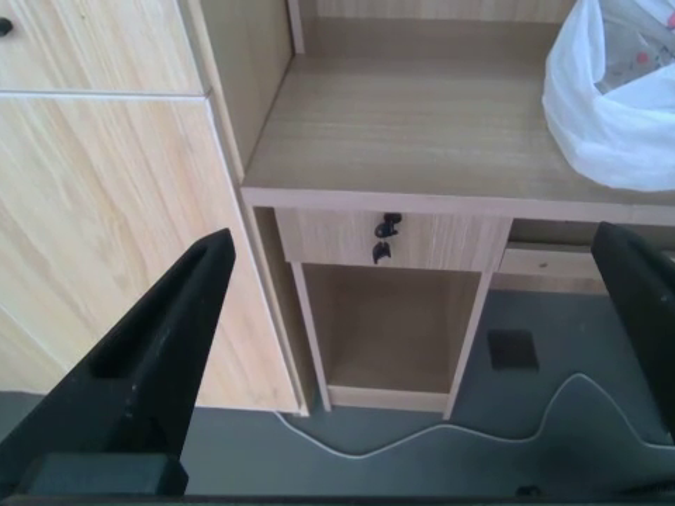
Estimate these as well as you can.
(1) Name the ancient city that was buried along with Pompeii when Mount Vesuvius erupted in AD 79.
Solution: Herculaneum was also buried by the eruption of Mount Vesuvius in AD 79.
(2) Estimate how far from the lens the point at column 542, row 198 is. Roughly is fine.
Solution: About 47 cm
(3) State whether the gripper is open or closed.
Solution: It is open.
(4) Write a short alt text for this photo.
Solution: A robot gripper faces a wooden desk with a small drawer, an open cubby below it and a white plastic bag on top.
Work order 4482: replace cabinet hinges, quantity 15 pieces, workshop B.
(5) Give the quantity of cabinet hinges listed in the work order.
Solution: The work order lists 15 pieces.
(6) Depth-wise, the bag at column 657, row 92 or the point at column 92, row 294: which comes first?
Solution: The bag at column 657, row 92
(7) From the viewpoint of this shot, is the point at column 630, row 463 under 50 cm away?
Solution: No
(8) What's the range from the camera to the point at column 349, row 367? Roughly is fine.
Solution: About 91 cm
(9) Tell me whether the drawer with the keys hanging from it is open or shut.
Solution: Shut.
